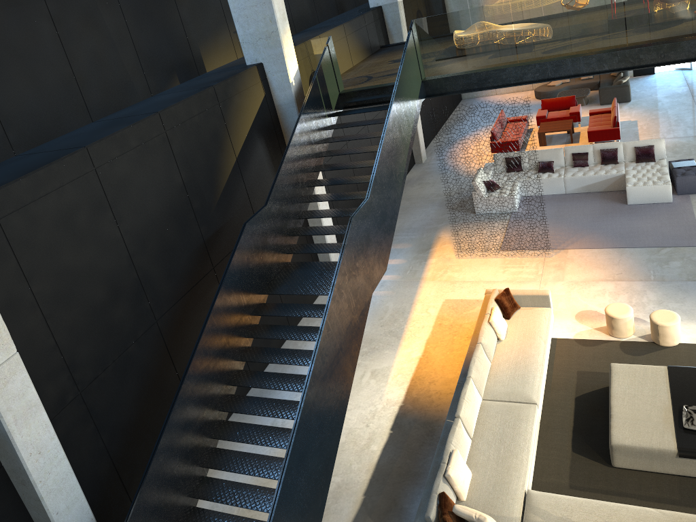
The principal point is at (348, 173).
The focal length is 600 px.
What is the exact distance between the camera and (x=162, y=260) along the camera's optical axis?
27.5 ft

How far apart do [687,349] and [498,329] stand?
103 inches

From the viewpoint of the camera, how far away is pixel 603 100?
19.3 meters

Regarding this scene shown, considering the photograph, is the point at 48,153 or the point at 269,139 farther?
the point at 269,139

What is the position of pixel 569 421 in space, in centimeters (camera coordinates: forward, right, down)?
(780, 290, 323)

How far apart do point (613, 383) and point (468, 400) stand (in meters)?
1.89

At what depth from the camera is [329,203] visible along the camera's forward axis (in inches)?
514

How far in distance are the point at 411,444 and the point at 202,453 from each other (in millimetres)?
2750

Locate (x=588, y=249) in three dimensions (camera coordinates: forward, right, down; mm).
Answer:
(11580, 4665, 1461)

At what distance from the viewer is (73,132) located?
860cm

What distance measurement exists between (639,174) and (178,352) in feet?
33.6

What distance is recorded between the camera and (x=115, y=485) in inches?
290

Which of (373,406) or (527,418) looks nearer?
(527,418)

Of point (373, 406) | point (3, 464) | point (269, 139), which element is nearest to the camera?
point (3, 464)

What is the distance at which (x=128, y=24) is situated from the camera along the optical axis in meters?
9.91

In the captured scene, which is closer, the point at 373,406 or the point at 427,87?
the point at 373,406

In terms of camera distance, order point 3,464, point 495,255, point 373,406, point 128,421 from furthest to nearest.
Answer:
1. point 495,255
2. point 373,406
3. point 128,421
4. point 3,464

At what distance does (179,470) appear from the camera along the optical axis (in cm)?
715

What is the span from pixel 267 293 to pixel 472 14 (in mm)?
24105

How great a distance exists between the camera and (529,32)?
56.1 ft

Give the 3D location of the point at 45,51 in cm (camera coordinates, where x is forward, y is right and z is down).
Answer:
(846, -429, -174)

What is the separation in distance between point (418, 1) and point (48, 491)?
94.4ft

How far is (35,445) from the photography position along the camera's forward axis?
605 cm
